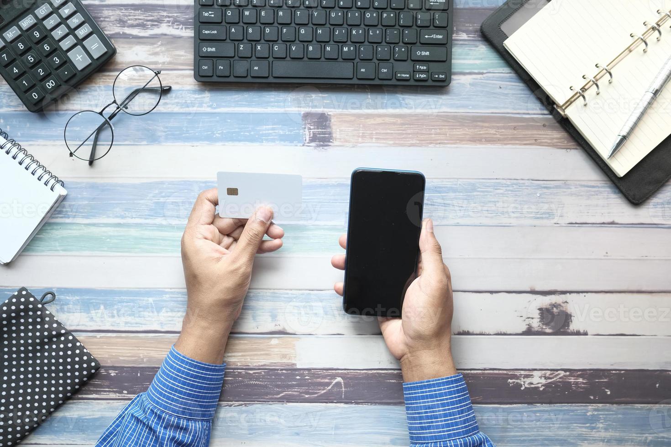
Operator: What is the distance between the camera and the keyboard key near column 312, row 70?
[A] 129 centimetres [B] 62 centimetres [C] 269 centimetres
Robot: B
Operator: what is distance between the eyeglasses near column 99, row 127 and pixel column 55, row 367
[A] 14 centimetres [B] 27 centimetres [C] 52 centimetres [D] 7 centimetres
Robot: B
Operator: Depth estimate for the eyeglasses near column 99, row 127, please.
[A] 33 centimetres [B] 63 centimetres [C] 121 centimetres [D] 231 centimetres
Robot: B
Operator: Estimate how far the round eyeglass lens near column 138, row 90 lies from the shirt cuff near column 186, row 387 in the physical scene.
[A] 22 centimetres [B] 15 centimetres [C] 48 centimetres [D] 33 centimetres
Robot: D
Operator: Quick one: depth of pixel column 490, row 198?
[A] 156 centimetres [B] 100 centimetres [C] 244 centimetres [D] 64 centimetres
Robot: D
Operator: From where this photo was taken, how far away is pixel column 55, row 367?
[A] 31 centimetres [B] 62 centimetres
Robot: B
Operator: Any idea how far the white credit card near column 259, row 194 is from the smartphone near column 382, row 239?
[A] 25 centimetres [B] 47 centimetres [C] 14 centimetres
Robot: C
